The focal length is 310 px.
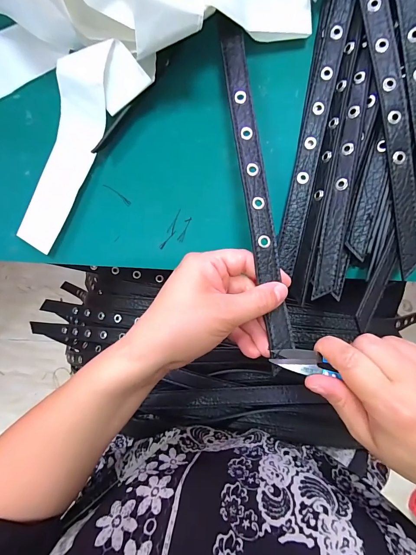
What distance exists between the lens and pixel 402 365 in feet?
0.621

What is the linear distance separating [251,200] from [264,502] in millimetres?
210

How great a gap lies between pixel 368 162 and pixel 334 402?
0.194m

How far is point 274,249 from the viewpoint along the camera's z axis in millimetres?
233

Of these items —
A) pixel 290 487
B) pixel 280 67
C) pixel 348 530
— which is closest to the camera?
pixel 348 530

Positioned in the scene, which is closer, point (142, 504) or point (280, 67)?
point (142, 504)

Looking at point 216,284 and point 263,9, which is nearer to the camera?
point 216,284

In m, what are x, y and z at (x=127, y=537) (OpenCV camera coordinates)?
(-0.047, 0.152, 0.179)

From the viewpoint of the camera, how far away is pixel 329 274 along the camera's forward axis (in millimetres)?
255

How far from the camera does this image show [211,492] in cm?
20.3

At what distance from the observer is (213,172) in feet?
0.911

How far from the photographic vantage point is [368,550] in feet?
0.594

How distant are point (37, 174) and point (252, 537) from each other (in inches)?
13.02

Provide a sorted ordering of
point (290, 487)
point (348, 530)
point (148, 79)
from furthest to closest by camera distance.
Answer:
point (148, 79) > point (290, 487) > point (348, 530)

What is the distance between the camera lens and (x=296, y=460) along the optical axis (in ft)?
0.782

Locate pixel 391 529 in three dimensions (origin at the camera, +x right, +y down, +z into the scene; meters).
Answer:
(0.123, 0.168, 0.204)

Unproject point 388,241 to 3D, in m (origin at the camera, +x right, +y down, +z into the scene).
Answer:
(0.154, -0.031, 0.260)

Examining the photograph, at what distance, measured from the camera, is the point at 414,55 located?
0.771ft

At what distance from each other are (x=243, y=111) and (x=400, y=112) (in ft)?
0.406

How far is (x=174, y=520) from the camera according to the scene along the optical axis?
0.612 ft

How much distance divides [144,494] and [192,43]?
0.343 meters

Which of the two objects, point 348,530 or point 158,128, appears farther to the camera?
point 158,128

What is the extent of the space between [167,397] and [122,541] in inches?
6.33
